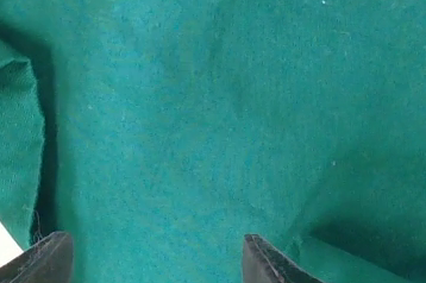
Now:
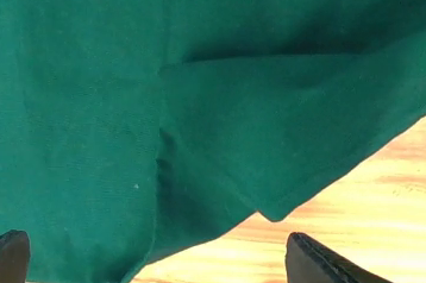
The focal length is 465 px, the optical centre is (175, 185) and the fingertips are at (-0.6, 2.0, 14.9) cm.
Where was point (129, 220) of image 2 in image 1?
out of view
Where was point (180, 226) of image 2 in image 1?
out of view
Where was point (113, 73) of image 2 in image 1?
[248, 197]
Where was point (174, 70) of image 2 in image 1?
[304, 231]
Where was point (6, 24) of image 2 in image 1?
[172, 110]
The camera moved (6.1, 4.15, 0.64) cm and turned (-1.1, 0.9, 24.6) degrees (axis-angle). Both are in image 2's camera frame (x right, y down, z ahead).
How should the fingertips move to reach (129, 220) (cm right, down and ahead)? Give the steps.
In image 1: out of view, so can't triangulate
Depth by eye ≈ 25.7 cm
Right of the camera = (x - centre x) × depth / focal length = (129 - 175) × 25.7 / 465 = -2.5 cm
Down from the camera = (y - centre y) × depth / focal length = (220 - 185) × 25.7 / 465 = 1.9 cm
From the fingertips = (right, down, depth) - fingertips = (-2.5, 1.9, 25.7) - (-0.6, 2.0, 14.9) = (-1.9, -0.1, 10.8) cm
Would closing now pinch that exact spot? no
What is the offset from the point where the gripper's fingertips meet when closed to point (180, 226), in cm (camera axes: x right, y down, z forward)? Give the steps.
In image 1: out of view, so can't triangulate
Depth by eye ≈ 24.6 cm
Right of the camera = (x - centre x) × depth / focal length = (180 - 175) × 24.6 / 465 = 0.3 cm
Down from the camera = (y - centre y) × depth / focal length = (226 - 185) × 24.6 / 465 = 2.2 cm
From the fingertips = (right, down, depth) - fingertips = (0.3, 2.2, 24.6) - (-0.6, 2.0, 14.9) = (0.9, 0.2, 9.7) cm
Would closing now pinch that exact spot? no
